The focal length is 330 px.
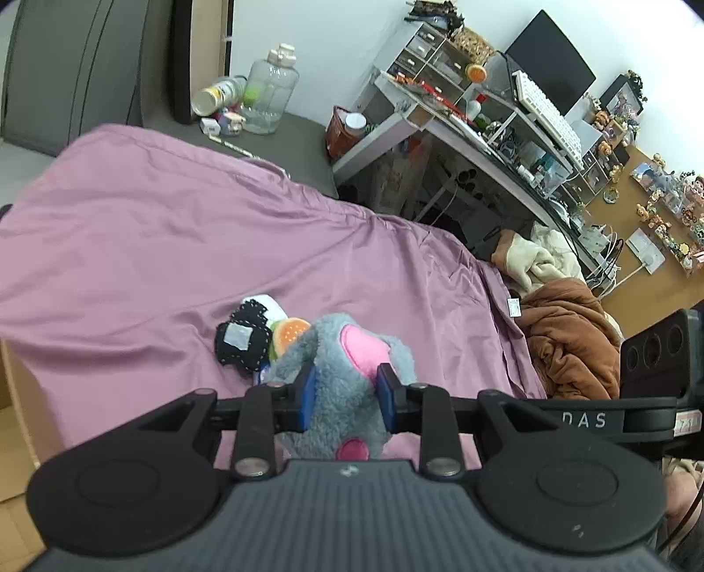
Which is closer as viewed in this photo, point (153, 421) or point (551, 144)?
point (153, 421)

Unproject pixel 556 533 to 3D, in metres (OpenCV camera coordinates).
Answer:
(0.035, 0.040, 0.035)

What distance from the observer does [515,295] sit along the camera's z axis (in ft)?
2.185

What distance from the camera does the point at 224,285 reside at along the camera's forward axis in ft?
1.101

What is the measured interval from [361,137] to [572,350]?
0.642 m

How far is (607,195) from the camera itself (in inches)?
36.69

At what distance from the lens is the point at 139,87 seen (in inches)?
16.27

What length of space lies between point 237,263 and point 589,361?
0.628 meters

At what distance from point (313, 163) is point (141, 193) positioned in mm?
457

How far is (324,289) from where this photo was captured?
41.1 cm

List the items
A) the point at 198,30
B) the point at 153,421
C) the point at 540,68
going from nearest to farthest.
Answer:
the point at 153,421 < the point at 198,30 < the point at 540,68

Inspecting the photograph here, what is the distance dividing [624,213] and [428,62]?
87.8cm

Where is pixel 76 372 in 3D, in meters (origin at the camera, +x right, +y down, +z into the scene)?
(-0.225, 0.066, 0.197)

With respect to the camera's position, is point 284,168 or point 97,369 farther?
point 284,168

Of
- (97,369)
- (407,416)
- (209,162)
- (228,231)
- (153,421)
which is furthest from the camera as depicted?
(209,162)

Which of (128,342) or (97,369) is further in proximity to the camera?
(128,342)

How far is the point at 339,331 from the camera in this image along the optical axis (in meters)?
0.145

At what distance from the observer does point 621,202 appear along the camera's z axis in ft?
2.863

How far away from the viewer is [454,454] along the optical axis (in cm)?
6.3

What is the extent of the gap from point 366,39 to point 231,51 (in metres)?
0.397

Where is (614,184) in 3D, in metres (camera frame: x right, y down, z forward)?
(1.043, -0.425, 0.906)

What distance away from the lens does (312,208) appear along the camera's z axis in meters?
0.512

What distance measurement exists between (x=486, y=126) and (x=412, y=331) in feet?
2.513
